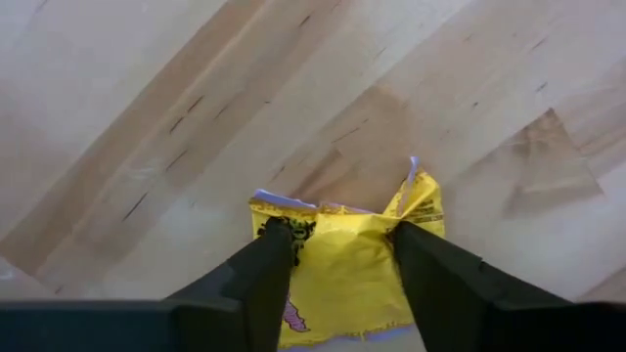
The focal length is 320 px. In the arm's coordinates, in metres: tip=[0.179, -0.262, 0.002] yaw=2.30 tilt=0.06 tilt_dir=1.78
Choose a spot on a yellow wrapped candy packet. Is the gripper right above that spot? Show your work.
Yellow wrapped candy packet: at (342, 260)
Going straight down, the gripper lands at: (345, 234)
Gap right in the picture: about -0.002 m
Gap up in the picture: about -0.004 m
Picture right, in the arm's axes = (cos(yaw), sin(yaw)) = (cos(2.30), sin(2.30)) = (-0.666, 0.746)
Picture up, in the arm's axes = (-sin(yaw), cos(yaw)) = (-0.746, -0.666)
Move = gap right * picture right + gap up * picture up = -0.002 * (-0.666, 0.746) + (-0.004) * (-0.746, -0.666) = (0.004, 0.001) m
New position = tip + move = (0.179, -0.262) + (0.004, 0.001) = (0.183, -0.261) m
Length of the move = sqrt(0.004^2 + 0.001^2) = 0.004 m
Lined up (within 0.02 m)? 0.004 < 0.02, so yes
